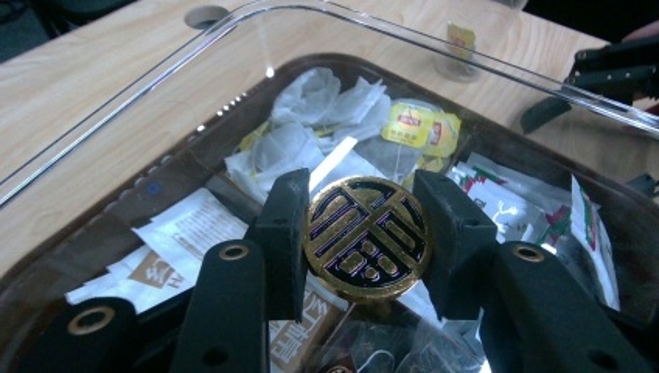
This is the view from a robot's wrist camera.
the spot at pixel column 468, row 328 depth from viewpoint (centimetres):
15.0
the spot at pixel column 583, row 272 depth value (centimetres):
16.8
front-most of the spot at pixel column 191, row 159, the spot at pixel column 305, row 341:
spot at pixel column 305, row 341
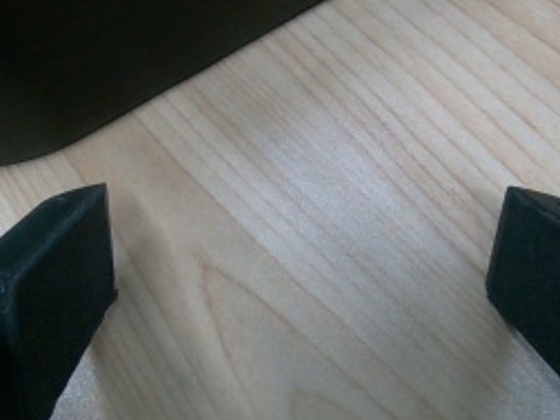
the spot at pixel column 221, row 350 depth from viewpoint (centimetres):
9.5
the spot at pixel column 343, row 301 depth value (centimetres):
10.1
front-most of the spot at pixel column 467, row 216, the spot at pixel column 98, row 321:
spot at pixel column 98, row 321
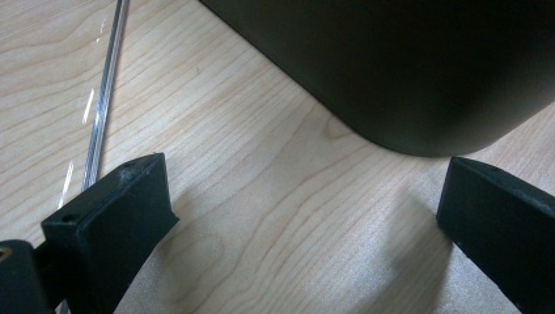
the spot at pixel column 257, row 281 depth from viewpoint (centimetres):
8.7
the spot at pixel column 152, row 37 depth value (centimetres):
13.1
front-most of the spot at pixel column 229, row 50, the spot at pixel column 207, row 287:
spot at pixel column 207, row 287
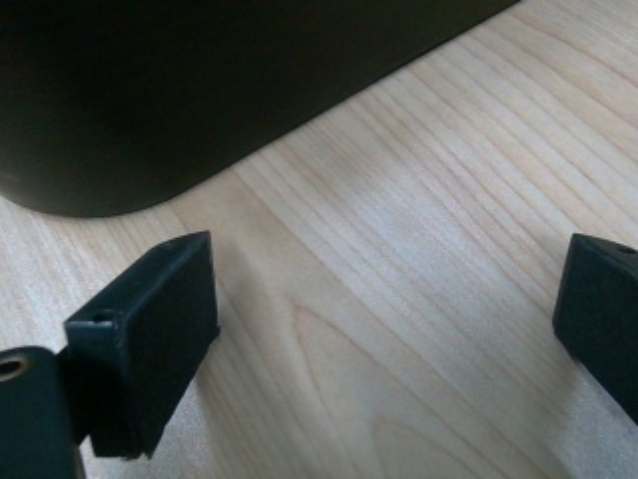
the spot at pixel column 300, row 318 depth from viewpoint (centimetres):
10.2
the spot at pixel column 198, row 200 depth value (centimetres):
11.8
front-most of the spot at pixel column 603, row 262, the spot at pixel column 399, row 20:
spot at pixel column 603, row 262
